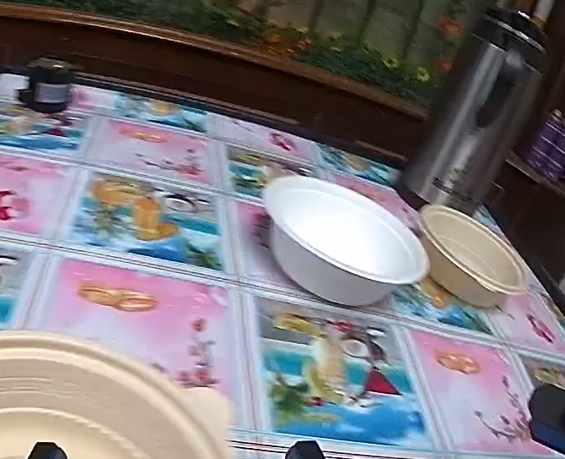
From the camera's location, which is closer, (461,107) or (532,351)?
(532,351)

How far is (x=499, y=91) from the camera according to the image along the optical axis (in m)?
0.58

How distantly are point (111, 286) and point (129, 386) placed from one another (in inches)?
6.87

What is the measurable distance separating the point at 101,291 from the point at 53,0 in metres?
1.15

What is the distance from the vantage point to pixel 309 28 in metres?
1.40

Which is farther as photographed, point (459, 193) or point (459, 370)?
point (459, 193)

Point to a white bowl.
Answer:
(344, 246)

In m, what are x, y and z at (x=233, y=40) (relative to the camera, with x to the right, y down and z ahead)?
(-0.115, -0.518, 1.360)

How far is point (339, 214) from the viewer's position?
0.49 m

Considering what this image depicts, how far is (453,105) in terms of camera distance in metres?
0.66

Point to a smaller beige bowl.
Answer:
(470,254)

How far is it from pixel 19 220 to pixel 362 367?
0.28 m

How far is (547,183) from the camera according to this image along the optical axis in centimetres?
152.5

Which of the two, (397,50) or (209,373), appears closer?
(209,373)

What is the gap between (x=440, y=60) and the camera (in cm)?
152.7

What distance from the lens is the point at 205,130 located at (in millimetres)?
660

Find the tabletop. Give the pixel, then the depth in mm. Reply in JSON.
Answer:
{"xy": [134, 305], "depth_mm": 334}

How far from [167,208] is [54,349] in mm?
290

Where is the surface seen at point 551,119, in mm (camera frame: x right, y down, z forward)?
(876, -380, 1507)

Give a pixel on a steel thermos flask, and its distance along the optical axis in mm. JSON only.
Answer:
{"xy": [470, 120], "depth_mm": 647}

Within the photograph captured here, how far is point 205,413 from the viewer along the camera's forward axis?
6.95 inches
